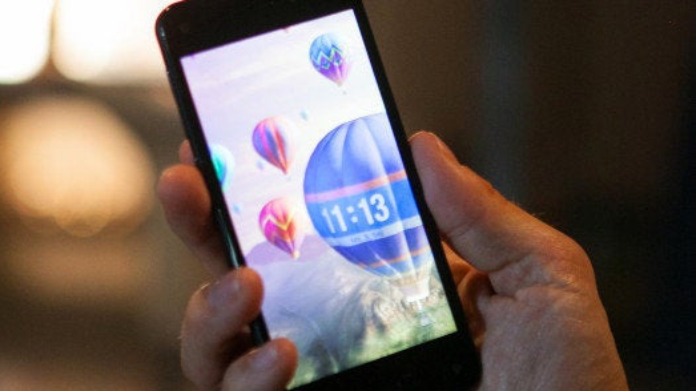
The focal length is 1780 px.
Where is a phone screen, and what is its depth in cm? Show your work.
Position in the image: (320, 194)
Edges: (261, 35), (378, 357)
Apparent size = √((378 - 261)² + (357 - 35)²) = 343 px
True size ≈ 10.2 cm
Depth = focal length × true size / apparent size = 1780 × 10.2 / 343 = 52.9 cm
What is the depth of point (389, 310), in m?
0.53
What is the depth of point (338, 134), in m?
0.54
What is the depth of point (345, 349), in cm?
52.8
